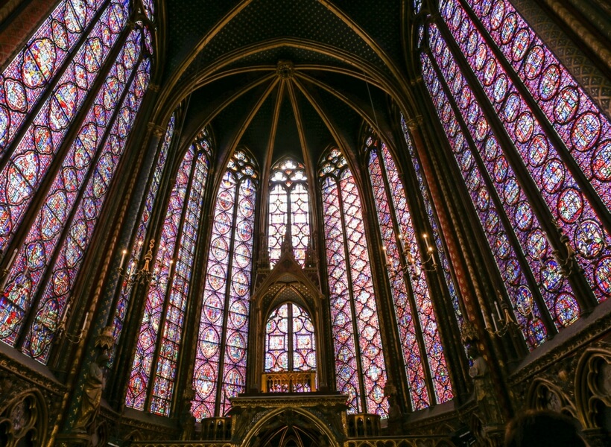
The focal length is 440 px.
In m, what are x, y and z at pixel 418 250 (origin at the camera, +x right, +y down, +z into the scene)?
(3.40, 0.82, 13.36)

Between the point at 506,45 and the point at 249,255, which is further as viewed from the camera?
the point at 249,255

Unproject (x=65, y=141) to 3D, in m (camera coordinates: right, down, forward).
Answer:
(-5.09, -1.73, 9.42)

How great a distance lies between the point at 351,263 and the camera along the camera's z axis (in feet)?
55.4

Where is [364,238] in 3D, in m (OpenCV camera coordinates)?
(2.28, 0.56, 17.03)

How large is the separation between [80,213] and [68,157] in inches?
51.7

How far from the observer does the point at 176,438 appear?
12141 mm

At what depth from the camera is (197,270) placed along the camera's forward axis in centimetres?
1570

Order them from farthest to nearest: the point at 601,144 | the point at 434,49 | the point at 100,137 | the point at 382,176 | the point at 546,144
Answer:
1. the point at 382,176
2. the point at 434,49
3. the point at 100,137
4. the point at 546,144
5. the point at 601,144

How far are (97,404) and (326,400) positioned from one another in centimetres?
500

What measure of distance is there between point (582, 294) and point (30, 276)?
9750mm

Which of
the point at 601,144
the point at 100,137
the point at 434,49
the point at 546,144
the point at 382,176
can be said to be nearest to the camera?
the point at 601,144

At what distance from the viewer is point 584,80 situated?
21.9 ft

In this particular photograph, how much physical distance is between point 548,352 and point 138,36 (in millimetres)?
13539

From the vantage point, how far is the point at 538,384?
774 centimetres

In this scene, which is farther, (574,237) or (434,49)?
(434,49)

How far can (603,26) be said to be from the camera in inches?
248

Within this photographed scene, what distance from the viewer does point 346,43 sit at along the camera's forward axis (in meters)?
16.0

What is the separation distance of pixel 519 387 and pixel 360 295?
26.0ft

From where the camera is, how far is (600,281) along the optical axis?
691 cm

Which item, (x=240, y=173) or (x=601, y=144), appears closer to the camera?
(x=601, y=144)

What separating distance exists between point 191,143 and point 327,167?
20.4 ft

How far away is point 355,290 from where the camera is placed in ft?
53.0
